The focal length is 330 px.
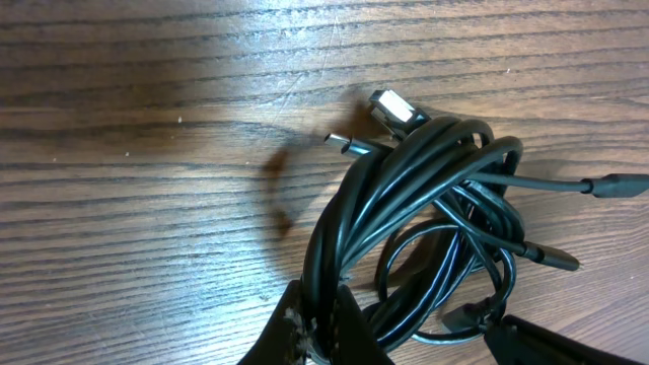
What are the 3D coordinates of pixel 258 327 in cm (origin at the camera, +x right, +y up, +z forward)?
(-3.0, -6.5, 14.7)

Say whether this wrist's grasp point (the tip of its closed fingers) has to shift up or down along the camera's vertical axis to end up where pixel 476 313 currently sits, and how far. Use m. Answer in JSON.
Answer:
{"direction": "down", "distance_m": 0.032}

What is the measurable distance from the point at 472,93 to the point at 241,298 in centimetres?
13.1

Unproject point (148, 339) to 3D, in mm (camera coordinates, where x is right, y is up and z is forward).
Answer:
(-70, -62, 130)

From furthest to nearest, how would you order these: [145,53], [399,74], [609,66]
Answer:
[609,66]
[399,74]
[145,53]

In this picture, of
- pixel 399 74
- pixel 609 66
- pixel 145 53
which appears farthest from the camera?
pixel 609 66

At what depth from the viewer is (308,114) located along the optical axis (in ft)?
0.391

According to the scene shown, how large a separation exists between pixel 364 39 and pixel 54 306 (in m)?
0.142

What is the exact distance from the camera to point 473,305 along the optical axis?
0.170 meters

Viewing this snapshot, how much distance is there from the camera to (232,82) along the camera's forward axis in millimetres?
106

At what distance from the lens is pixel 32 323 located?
11.2 centimetres

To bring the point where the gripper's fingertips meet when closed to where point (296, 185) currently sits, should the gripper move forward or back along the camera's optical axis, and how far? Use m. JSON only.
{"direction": "forward", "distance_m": 0.033}

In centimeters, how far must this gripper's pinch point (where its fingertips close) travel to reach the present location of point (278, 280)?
5.1

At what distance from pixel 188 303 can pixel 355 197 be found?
85 millimetres

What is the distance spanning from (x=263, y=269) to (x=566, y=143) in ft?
0.554

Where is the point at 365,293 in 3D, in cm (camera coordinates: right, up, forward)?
(1.9, -5.3, 15.9)

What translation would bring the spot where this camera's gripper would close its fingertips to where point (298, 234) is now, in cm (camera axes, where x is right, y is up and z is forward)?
(-1.0, 1.2, 4.1)

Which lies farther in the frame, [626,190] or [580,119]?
[580,119]

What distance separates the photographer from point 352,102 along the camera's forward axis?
123 millimetres

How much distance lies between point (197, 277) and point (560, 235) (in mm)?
212

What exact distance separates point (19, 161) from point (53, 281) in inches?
1.65

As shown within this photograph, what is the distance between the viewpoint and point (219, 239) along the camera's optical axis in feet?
0.410

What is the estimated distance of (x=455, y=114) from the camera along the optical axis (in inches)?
5.60

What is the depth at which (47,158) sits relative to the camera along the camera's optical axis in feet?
0.316

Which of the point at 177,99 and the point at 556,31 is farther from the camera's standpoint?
the point at 556,31

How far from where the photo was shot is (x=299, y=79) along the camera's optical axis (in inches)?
4.47

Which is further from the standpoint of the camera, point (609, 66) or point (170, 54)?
point (609, 66)
